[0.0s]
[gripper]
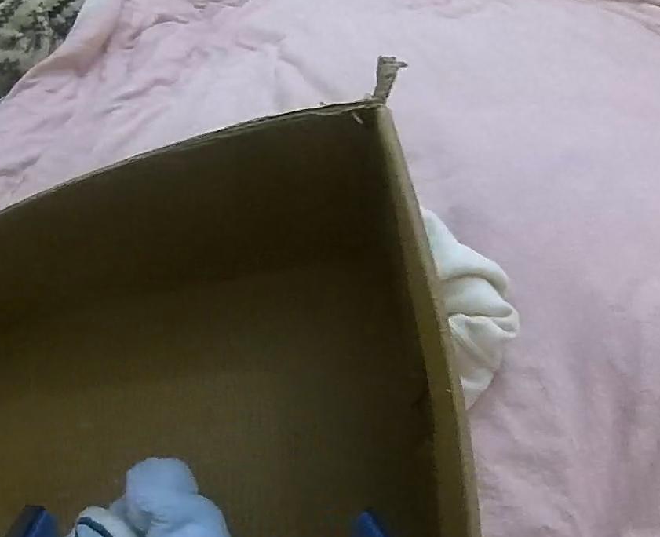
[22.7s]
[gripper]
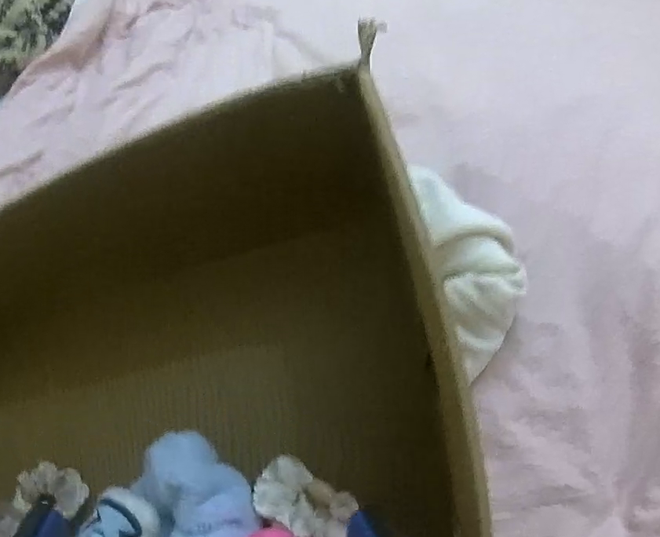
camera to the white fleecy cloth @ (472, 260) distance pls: 24 cm
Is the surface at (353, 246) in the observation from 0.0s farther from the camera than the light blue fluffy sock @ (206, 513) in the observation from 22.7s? yes
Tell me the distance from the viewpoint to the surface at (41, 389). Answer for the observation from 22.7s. 25 cm
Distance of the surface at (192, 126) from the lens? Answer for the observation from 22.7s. 16 cm
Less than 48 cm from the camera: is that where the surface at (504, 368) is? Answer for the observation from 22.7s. yes
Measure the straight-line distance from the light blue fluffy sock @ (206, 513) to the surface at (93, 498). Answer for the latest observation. 10 cm
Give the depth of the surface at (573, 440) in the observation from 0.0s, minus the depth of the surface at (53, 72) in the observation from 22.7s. -49 cm
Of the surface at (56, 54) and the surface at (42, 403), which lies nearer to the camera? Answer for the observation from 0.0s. the surface at (42, 403)
